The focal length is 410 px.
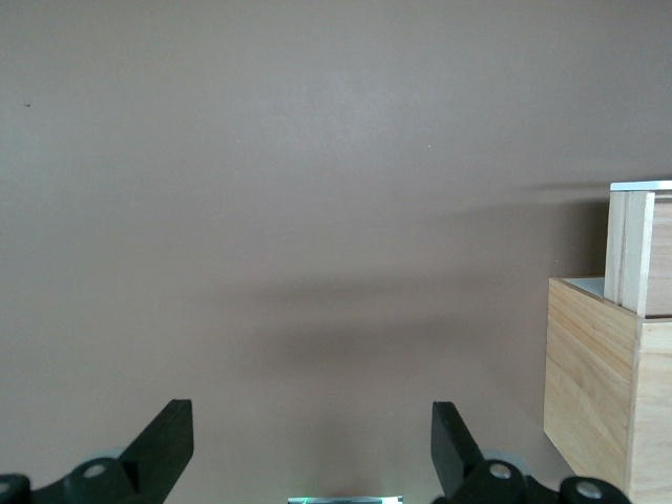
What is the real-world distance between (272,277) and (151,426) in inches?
18.69

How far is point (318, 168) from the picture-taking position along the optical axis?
0.57 metres

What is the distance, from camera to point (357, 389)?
62.8 centimetres

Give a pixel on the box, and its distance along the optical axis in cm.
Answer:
(599, 399), 47.9 cm

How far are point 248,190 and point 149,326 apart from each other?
257 mm

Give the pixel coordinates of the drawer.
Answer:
(634,252)

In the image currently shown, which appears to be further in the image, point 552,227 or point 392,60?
point 552,227

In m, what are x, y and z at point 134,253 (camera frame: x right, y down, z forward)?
(-0.302, -0.004, 0.598)

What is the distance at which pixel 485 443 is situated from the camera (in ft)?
2.10

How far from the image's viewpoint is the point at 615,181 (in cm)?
57.0

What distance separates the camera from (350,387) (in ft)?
2.06

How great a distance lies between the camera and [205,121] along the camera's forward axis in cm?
56.5

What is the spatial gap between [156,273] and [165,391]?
0.616 feet

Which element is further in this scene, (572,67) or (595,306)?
(572,67)

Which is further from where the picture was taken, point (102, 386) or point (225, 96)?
point (102, 386)

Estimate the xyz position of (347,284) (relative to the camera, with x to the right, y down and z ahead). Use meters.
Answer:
(0.011, 0.041, 0.602)

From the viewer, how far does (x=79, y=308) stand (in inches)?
24.08

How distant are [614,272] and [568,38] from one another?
0.32m

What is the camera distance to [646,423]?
415mm
